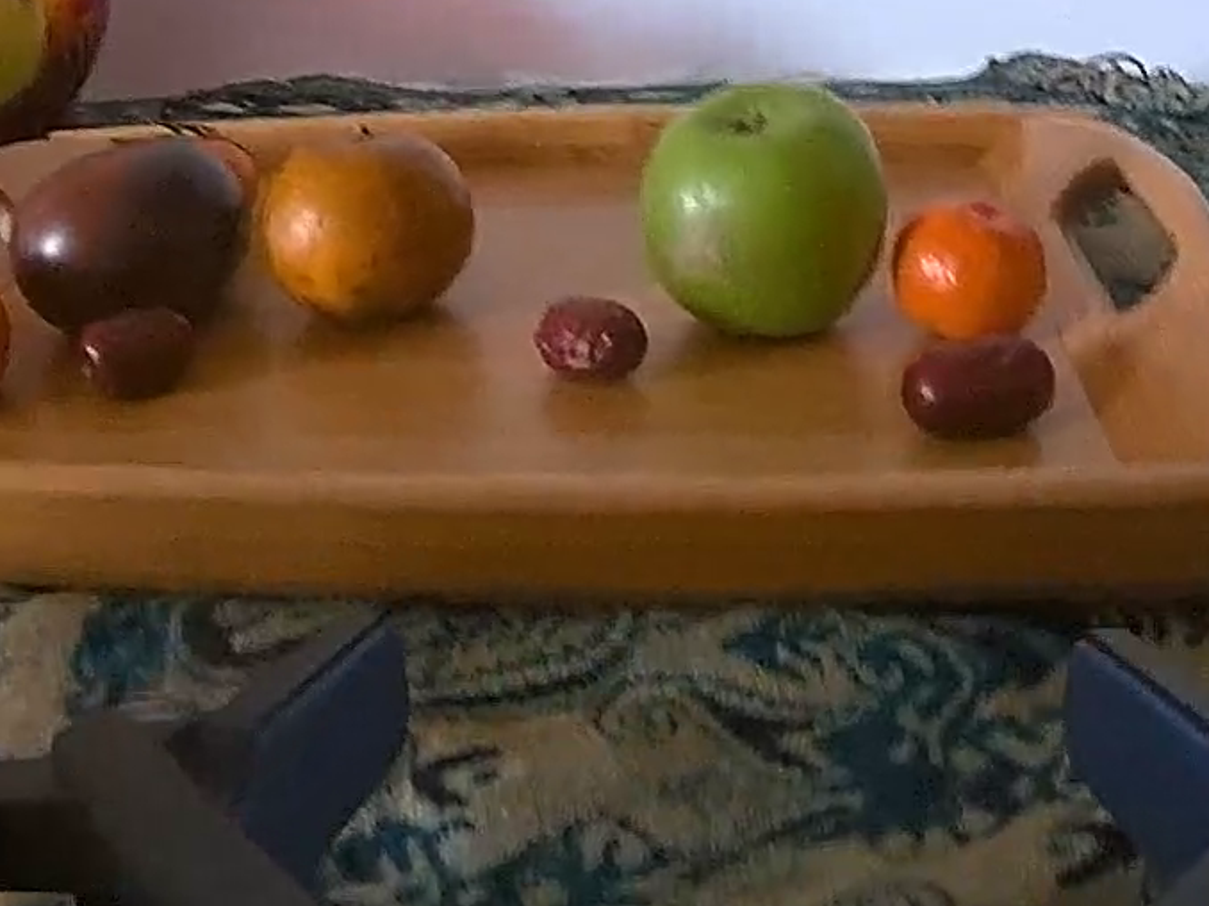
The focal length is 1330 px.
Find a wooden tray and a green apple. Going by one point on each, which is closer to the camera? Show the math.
Wooden tray: pixel (612, 514), depth ≈ 21.7 cm
Green apple: pixel (760, 200), depth ≈ 29.2 cm
Depths: 21.7 < 29.2
Closer: wooden tray
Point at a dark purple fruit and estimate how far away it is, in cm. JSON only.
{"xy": [147, 223], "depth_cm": 30.6}
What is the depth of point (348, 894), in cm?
17.5
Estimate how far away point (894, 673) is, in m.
0.21
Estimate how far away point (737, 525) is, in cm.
21.8
